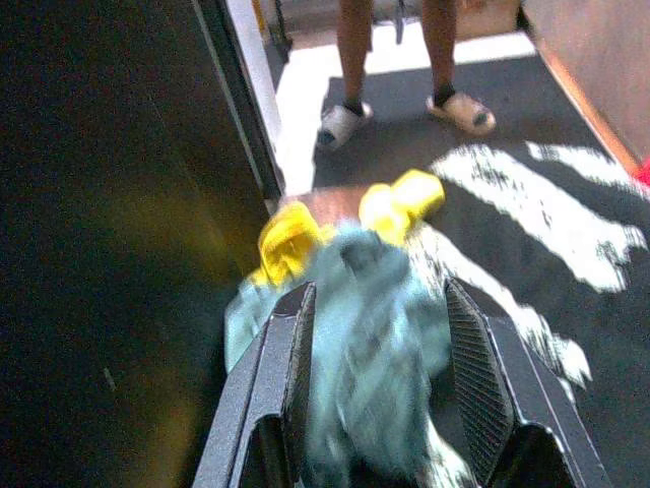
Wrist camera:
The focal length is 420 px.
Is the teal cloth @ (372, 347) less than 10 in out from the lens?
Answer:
yep
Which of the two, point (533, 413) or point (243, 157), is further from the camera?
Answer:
point (243, 157)
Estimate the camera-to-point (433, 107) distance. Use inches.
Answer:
52.9
